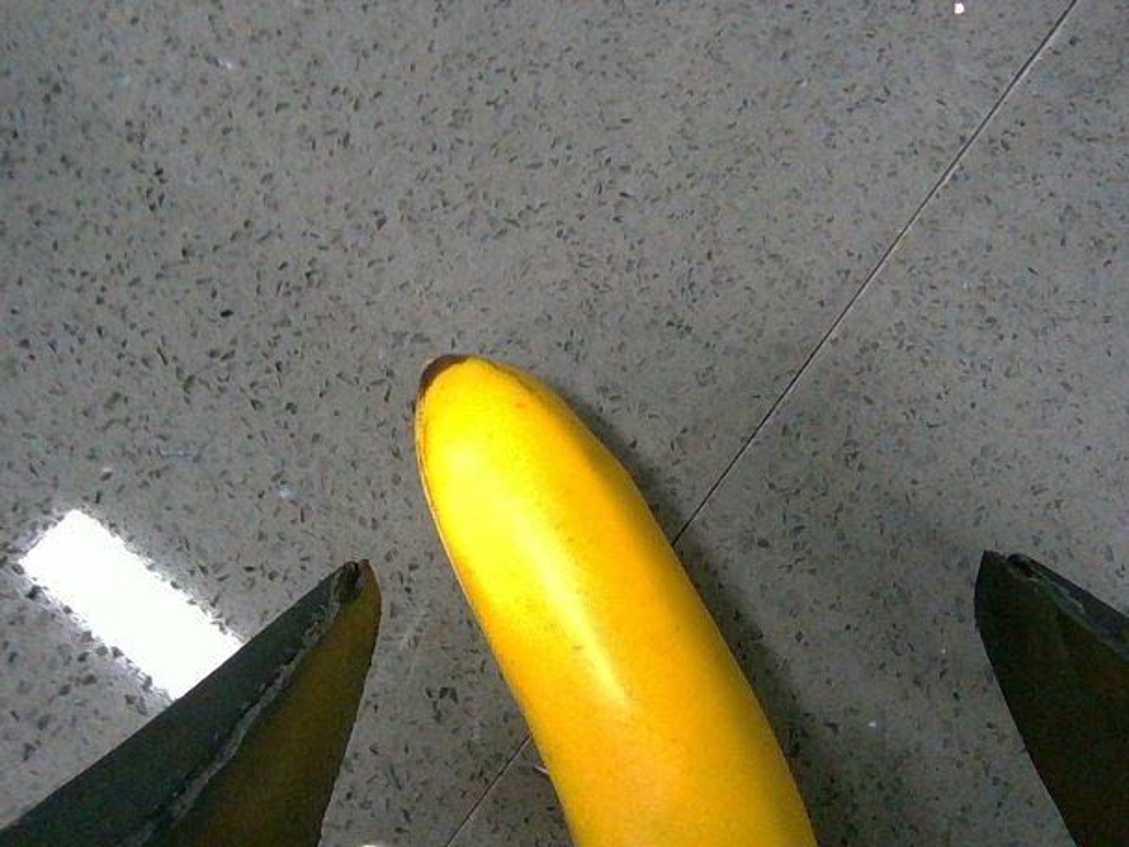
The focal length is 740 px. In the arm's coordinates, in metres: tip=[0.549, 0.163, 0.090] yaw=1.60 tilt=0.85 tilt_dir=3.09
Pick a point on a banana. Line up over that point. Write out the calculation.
Banana: pixel (585, 623)
Spot straight below the gripper: (631, 589)
Offset right in the image ~ -0.007 m
Offset up in the image ~ -0.005 m
Image right, in the arm's axes = (cos(yaw), sin(yaw)) = (cos(1.60), sin(1.60)) = (-0.029, 1.000)
Image up, in the arm's axes = (-sin(yaw), cos(yaw)) = (-1.000, -0.029)
Move = offset right * image right + offset up * image up = -0.007 * (-0.029, 1.000) + (-0.005) * (-1.000, -0.029) = (0.005, -0.007) m
New position = tip + move = (0.549, 0.163) + (0.005, -0.007) = (0.554, 0.156) m
Distance to move = sqrt(0.005**2 + (-0.007)**2) = 0.009 m
Lined up to begin with (within 0.02 m)? 0.009 < 0.02, so yes
